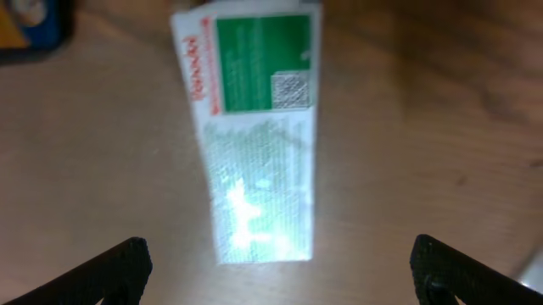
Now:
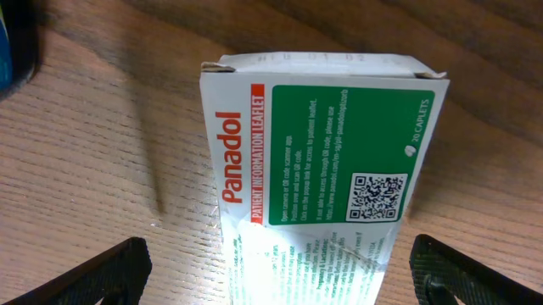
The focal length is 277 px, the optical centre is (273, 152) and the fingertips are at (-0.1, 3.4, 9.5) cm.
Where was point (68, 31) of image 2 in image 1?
[92, 10]
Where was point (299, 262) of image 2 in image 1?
[246, 143]
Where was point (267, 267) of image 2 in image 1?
[225, 148]
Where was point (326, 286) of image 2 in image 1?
[268, 163]
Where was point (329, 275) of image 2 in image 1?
[268, 154]
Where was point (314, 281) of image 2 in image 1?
[258, 159]
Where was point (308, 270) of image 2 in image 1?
[253, 150]
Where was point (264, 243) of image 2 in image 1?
[221, 129]
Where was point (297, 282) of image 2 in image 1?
[247, 160]
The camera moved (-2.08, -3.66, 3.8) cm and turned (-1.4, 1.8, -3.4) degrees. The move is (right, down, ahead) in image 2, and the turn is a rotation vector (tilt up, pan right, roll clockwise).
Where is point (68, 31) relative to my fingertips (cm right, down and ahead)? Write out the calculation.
Match in image 1: (92, 10)
Lens distortion: small
With the camera's turn undone = (92, 10) rotated by (1.4, -1.8, 3.4) degrees = (86, -13)
Shift in y = -13 - 31 = -44 px
Pixels from centre = -13 - 152 = -165 px
Depth = (focal length * move down - pixels from centre * move ahead) / shift = (277 * (-3.66) - (-165) * 3.8) / (-44) = (-1013.82 - (-627)) / (-44) = -386.82 / (-44) = 8.8 cm
Right of the camera ~ -6.7 cm
Down from the camera ~ -3.9 cm
Offset = (right, down, depth) - fingertips = (-6.7, -3.9, 8.8) - (-0.1, 3.4, 9.5) = (-6.6, -7.3, -0.7) cm
Would the fingertips close on that exact spot? no
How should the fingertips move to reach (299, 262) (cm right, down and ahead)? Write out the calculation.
Match in image 1: (246, 143)
Lens distortion: small
With the camera's turn undone = (246, 143) rotated by (1.4, -1.8, 3.4) degrees = (238, 134)
Shift in y = 134 - 262 = -128 px
Pixels from centre = 134 - 152 = -18 px
Depth = (focal length * move down - pixels from centre * move ahead) / shift = (277 * (-3.66) - (-18) * 3.8) / (-128) = (-1013.82 - (-68.4)) / (-128) = -945.42 / (-128) = 7.4 cm
Right of the camera = (x - centre x) * depth / focal length = (299 - 273) * 7.4 / 277 = 0.7 cm
Down from the camera = (y - centre y) * depth / focal length = (262 - 152) * 7.4 / 277 = 2.9 cm
Offset = (right, down, depth) - fingertips = (0.7, 2.9, 7.4) - (-0.1, 3.4, 9.5) = (0.8, -0.5, -2.1) cm
Would the fingertips close on that exact spot? maybe
